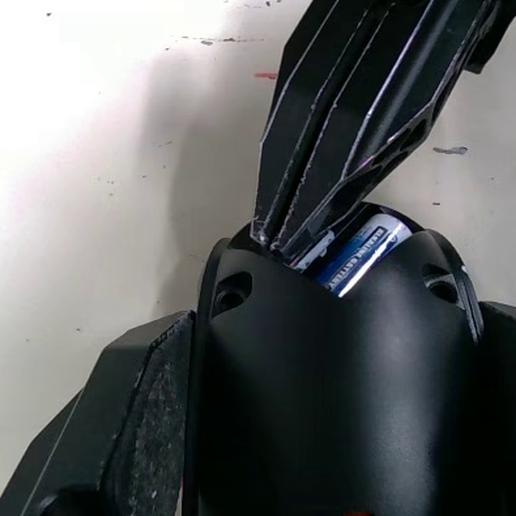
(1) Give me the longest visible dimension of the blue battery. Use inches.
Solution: I'd guess 0.7in.
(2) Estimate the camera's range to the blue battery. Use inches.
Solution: It's about 3.8in away.
